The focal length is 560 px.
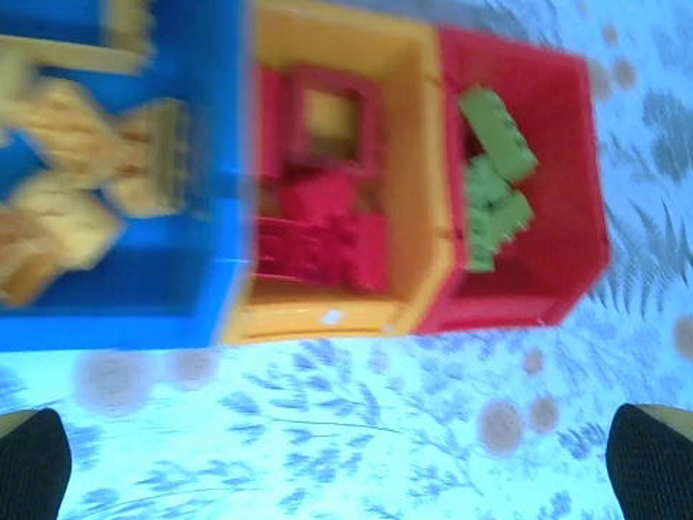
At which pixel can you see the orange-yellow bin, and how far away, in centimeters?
[321,313], 30.7 centimeters

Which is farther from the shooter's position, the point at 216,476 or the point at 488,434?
the point at 488,434

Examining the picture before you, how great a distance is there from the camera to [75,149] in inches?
10.84

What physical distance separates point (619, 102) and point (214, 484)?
45.1 cm

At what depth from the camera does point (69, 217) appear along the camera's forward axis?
0.264 meters

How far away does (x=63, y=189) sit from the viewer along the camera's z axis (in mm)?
267

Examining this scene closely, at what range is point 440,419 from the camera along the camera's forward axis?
0.382m

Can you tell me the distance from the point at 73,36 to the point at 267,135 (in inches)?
4.78

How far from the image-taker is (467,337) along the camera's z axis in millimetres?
399

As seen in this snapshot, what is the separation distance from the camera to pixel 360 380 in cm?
36.0

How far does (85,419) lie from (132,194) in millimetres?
121

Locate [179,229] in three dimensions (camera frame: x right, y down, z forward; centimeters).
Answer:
(-9.0, -1.6, 29.8)

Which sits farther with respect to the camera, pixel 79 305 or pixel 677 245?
pixel 677 245

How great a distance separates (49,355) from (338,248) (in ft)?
0.541

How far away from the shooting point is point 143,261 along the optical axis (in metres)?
0.307

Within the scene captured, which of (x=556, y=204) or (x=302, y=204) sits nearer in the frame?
(x=302, y=204)

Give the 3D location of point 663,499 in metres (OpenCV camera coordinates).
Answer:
(0.045, 0.034, 0.083)

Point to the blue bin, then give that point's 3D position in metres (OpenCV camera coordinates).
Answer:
[50,323], at (-0.129, 0.027, 0.239)

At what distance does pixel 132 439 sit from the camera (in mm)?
299
